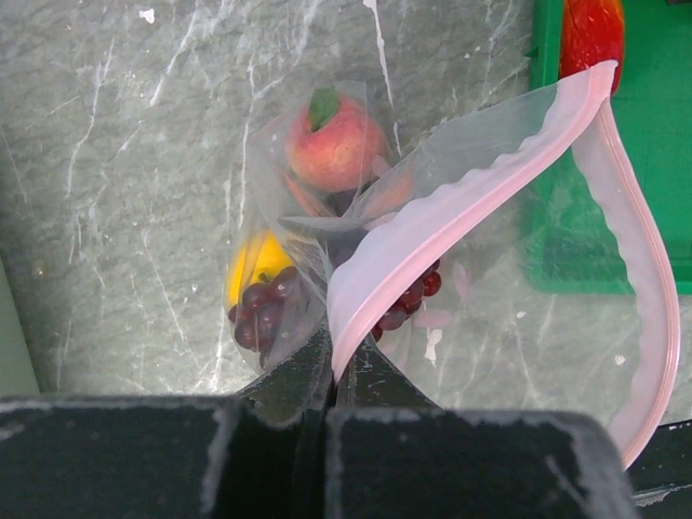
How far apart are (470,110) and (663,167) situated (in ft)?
0.585

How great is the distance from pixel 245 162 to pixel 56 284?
0.192 meters

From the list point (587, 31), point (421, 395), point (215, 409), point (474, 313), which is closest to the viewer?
point (215, 409)

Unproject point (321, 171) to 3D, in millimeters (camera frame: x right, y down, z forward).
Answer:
(-17, -62, 332)

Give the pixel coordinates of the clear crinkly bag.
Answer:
(514, 281)

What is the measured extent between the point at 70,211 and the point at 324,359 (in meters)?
0.376

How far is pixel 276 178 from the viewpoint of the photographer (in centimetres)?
38.7

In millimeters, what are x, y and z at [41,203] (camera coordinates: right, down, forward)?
(-252, -46, 395)

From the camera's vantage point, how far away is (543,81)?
1.069ft

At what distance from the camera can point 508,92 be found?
38.8 cm

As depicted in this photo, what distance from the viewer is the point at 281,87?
38.5 centimetres

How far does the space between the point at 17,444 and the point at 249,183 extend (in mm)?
374

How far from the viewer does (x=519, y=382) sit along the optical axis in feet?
1.379

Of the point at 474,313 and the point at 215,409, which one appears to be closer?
the point at 215,409

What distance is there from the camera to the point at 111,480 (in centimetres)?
3.1

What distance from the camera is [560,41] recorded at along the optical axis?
343mm

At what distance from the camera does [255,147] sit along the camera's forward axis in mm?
391

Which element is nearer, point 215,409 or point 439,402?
point 215,409
